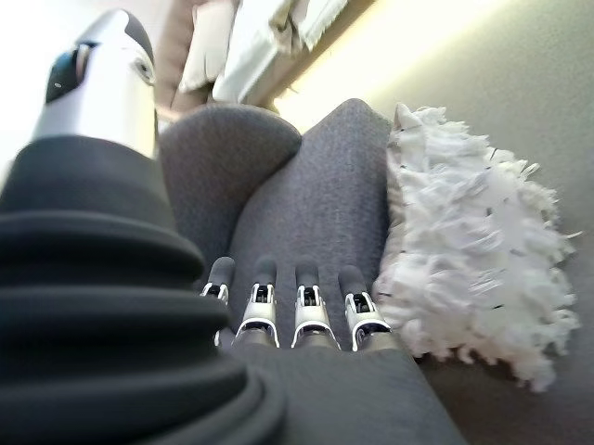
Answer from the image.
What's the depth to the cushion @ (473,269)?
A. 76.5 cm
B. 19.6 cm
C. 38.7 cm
C. 38.7 cm
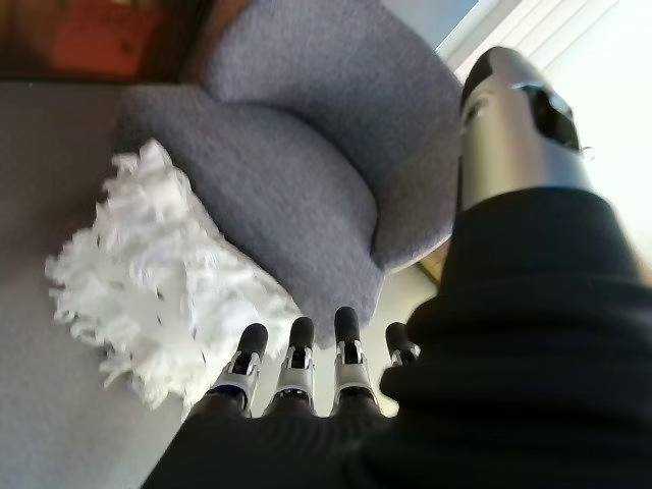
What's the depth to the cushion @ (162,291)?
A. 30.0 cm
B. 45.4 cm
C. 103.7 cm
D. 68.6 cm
B. 45.4 cm
